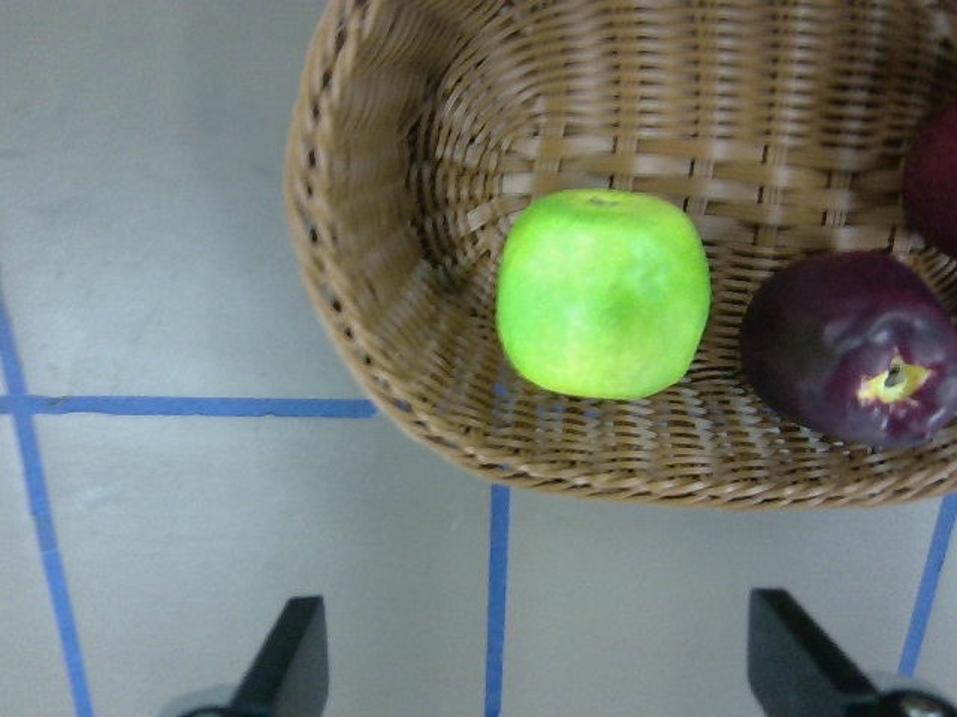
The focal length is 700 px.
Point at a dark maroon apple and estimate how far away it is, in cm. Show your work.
Location: (848, 342)
Edge pixels: (848, 253), (848, 441)
Size in the image = 441 - 253 = 188 px
Actual size ≈ 7.6 cm
Distance = focal length × actual size / size in the image = 700 × 7.6 / 188 = 28.3 cm
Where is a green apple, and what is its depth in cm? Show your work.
Location: (603, 306)
Edge pixels: (498, 294), (709, 294)
Size in the image = 709 - 498 = 211 px
Actual size ≈ 8.0 cm
Distance = focal length × actual size / size in the image = 700 × 8.0 / 211 = 26.5 cm
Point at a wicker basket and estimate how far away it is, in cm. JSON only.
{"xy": [766, 115], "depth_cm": 29.7}
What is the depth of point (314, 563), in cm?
37.4
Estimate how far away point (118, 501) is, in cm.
36.0
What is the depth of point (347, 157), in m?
0.256
